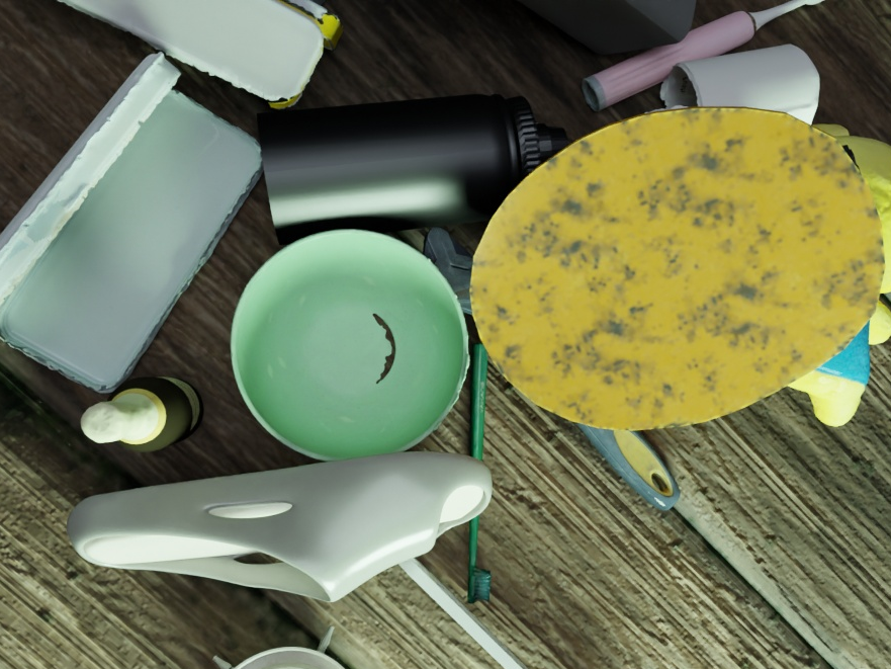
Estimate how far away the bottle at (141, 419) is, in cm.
54.7
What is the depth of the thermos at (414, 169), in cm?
63.4
